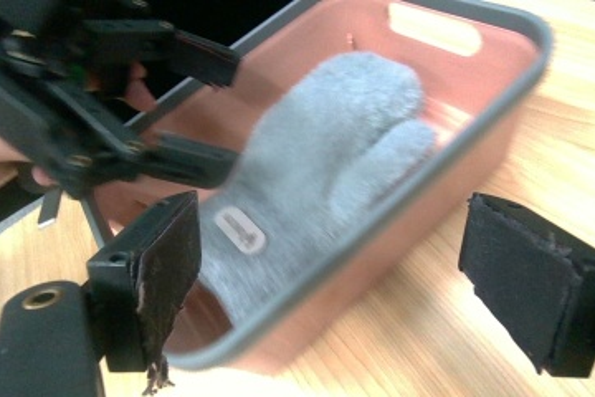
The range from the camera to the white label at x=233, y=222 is 0.21 meters.
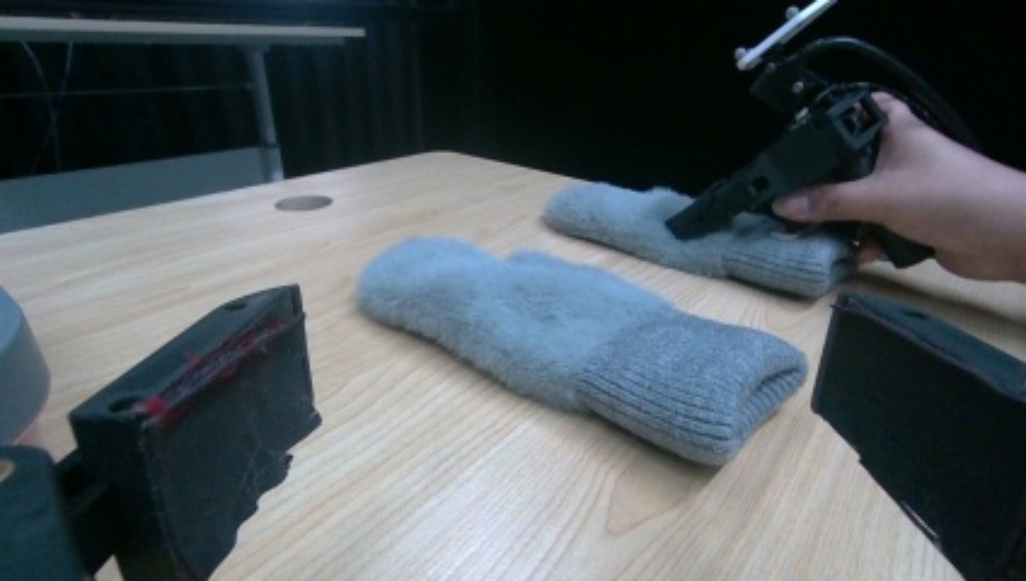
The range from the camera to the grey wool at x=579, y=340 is 0.23 meters.
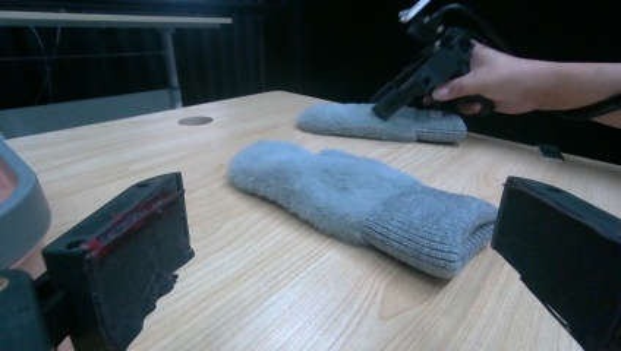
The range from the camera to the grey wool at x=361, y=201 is 0.23 meters.
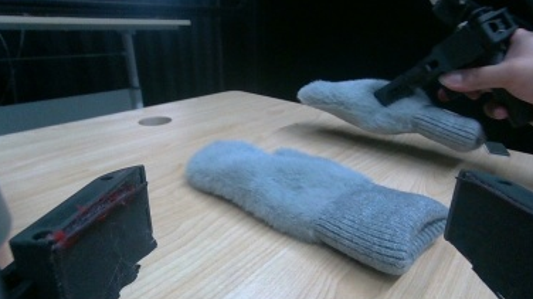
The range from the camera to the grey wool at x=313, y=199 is 0.23 meters.
